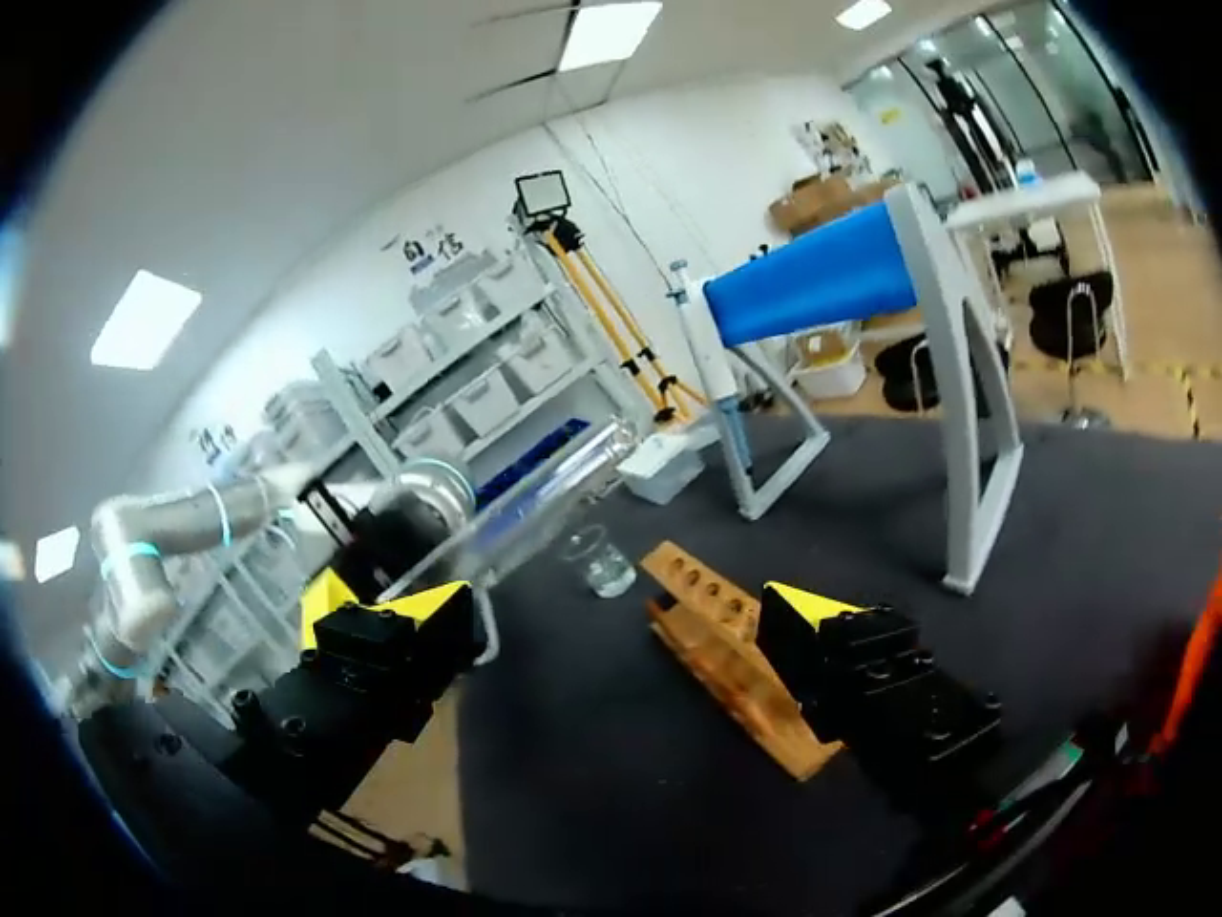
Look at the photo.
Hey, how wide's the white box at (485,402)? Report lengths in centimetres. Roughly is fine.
25
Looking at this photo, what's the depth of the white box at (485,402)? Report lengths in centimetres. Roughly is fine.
173
